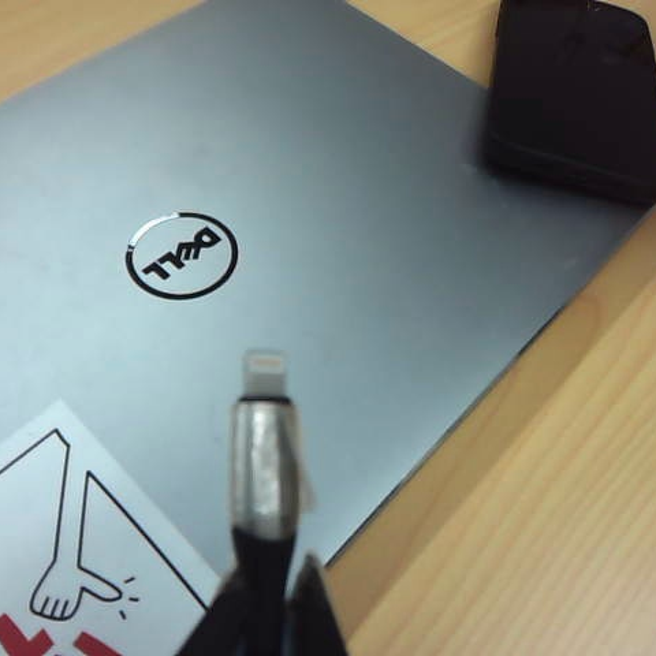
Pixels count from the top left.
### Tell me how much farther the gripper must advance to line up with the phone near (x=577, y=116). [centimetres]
about 21.2 cm

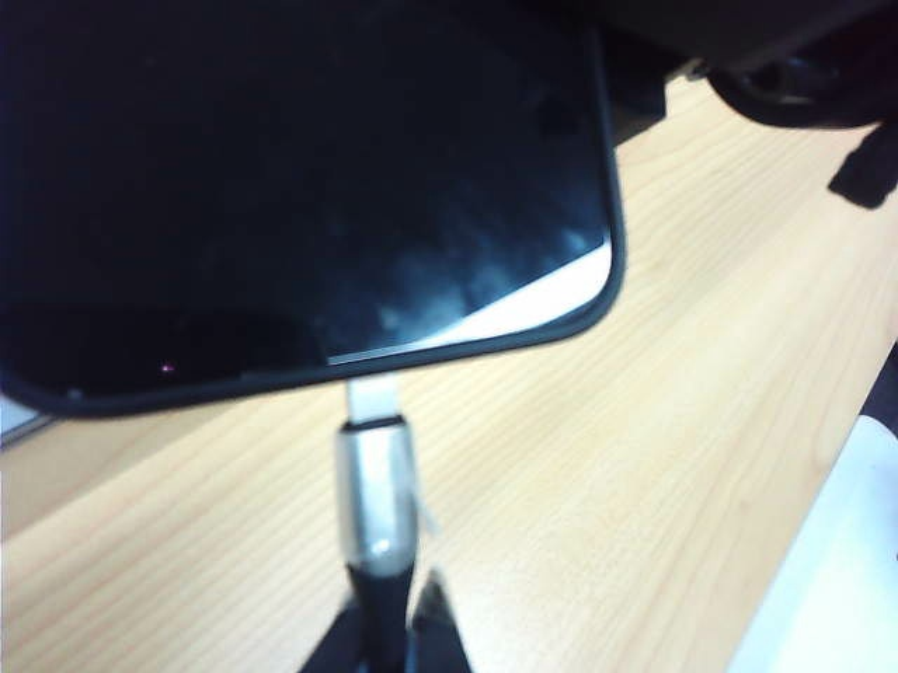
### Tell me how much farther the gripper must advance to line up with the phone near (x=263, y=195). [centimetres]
about 0.8 cm

